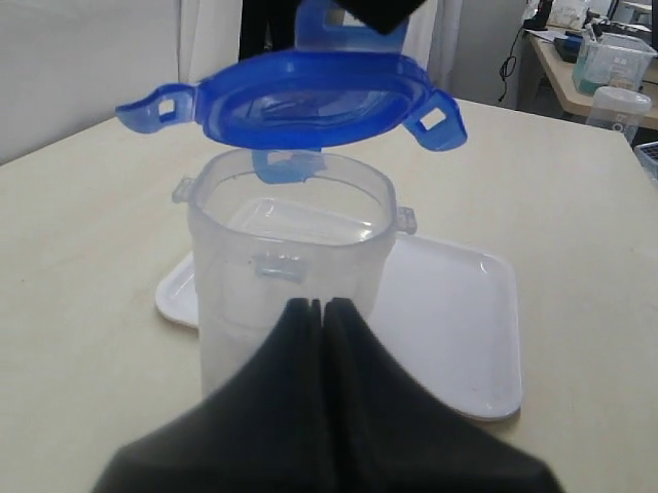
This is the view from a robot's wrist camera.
The depth of the tray seen at (452, 308) is 40.0 cm.
The depth of the spot at pixel (502, 326) is 38.9 cm.
The depth of the spot at pixel (72, 202) is 47.3 cm.
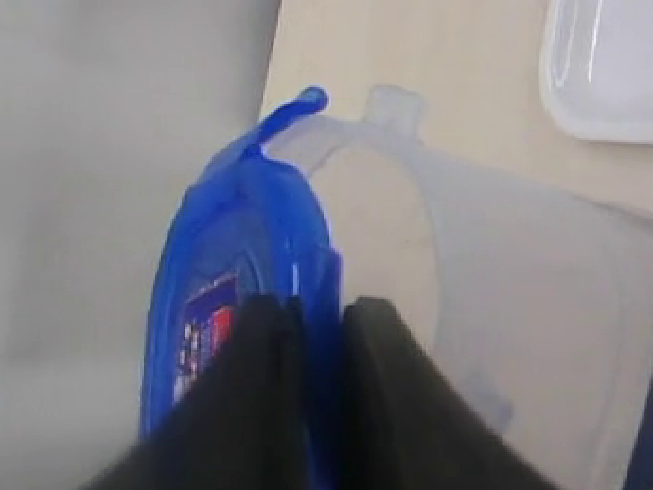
The depth of the spot at pixel (570, 182) is 34.8 cm.
The depth of the spot at pixel (578, 139) is 34.7 cm.
The depth of the spot at pixel (248, 415) is 8.4 cm.
